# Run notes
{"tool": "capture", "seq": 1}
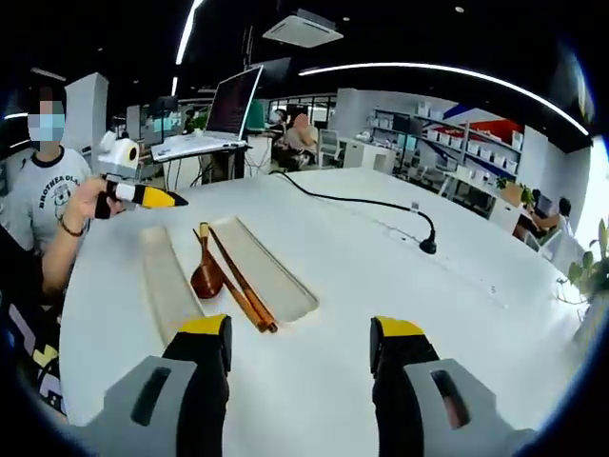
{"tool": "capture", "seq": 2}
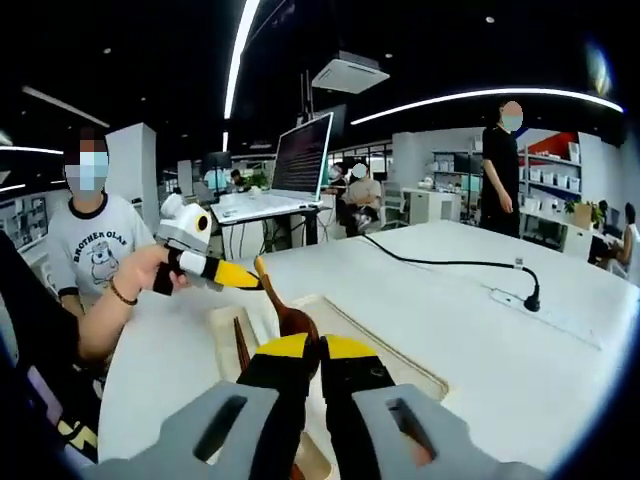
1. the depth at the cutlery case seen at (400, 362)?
~186 millimeters
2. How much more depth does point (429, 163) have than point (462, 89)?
~2309 millimeters
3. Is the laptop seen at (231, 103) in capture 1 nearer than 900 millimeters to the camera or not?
Yes
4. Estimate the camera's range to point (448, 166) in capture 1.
~3468 millimeters
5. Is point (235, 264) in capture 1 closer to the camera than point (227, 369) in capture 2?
No
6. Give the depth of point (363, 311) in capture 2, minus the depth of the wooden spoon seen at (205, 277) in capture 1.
80 millimeters
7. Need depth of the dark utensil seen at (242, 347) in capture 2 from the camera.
~215 millimeters
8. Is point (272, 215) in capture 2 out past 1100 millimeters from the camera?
No
